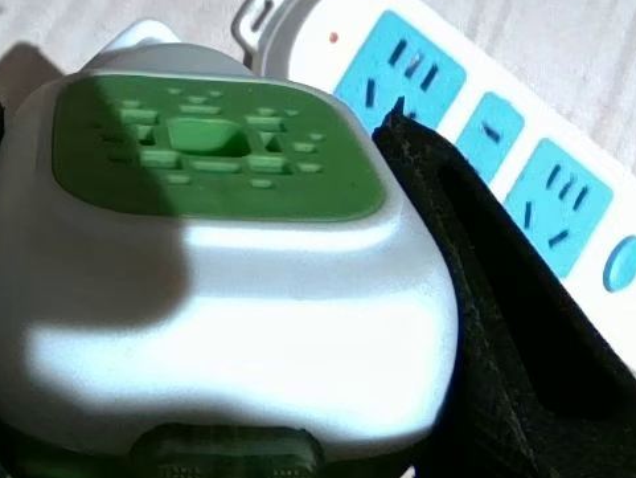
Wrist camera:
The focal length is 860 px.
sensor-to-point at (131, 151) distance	0.087 m
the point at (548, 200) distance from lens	0.293 m
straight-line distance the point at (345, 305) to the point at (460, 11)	0.239 m
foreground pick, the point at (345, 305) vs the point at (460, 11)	the point at (345, 305)
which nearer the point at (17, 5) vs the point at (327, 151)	the point at (327, 151)
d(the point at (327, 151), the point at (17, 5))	0.173 m
